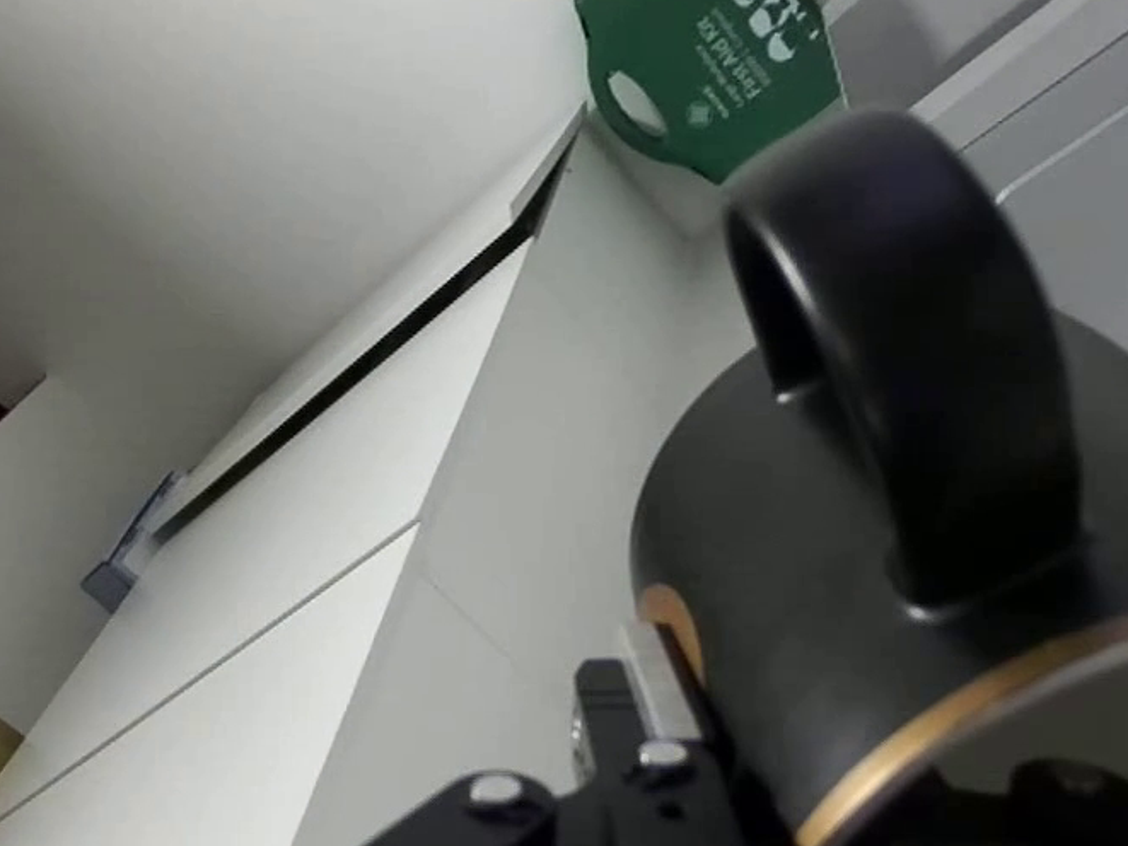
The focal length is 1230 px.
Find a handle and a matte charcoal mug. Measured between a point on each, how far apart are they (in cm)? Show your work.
Handle: at (881, 265), depth ≈ 11.5 cm
Matte charcoal mug: at (987, 572), depth ≈ 11.9 cm
Offset across the image ≈ 3.1 cm
Depth offset = 11.9 − 11.5 = 0.4 cm
Straight-line distance = √(offset across the image² + depth offset²) = √(3.1² + 0.4²) = 3.1 cm
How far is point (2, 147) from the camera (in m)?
1.606
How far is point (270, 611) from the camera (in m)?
0.903
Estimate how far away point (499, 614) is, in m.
0.794
